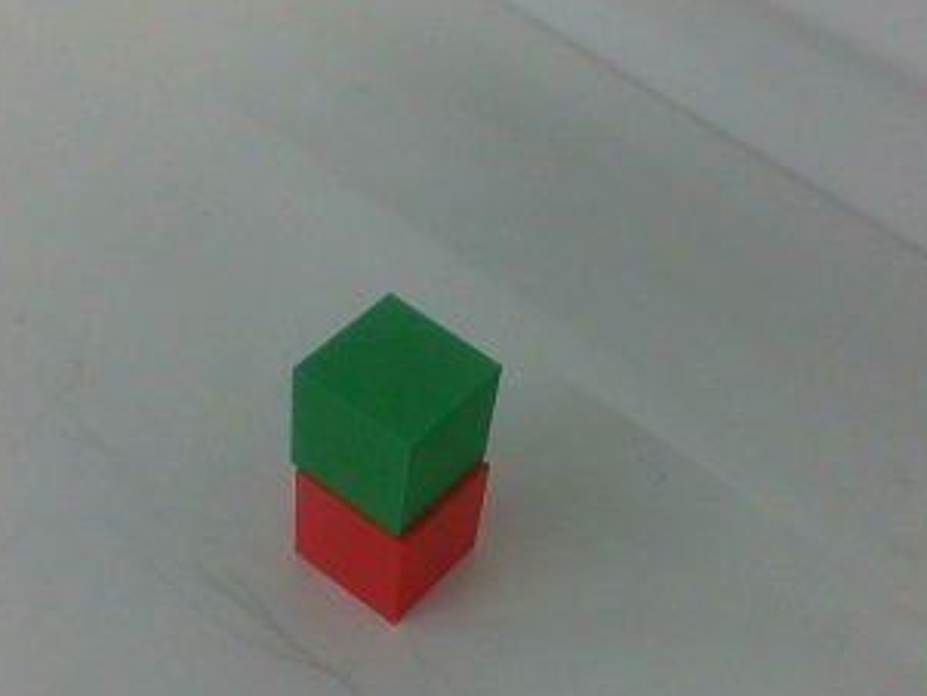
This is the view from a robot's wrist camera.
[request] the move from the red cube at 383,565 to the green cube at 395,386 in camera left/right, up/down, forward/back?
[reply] 0.8 cm right / 6.2 cm up / 5.3 cm back
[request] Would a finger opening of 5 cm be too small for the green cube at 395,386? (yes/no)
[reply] Yes
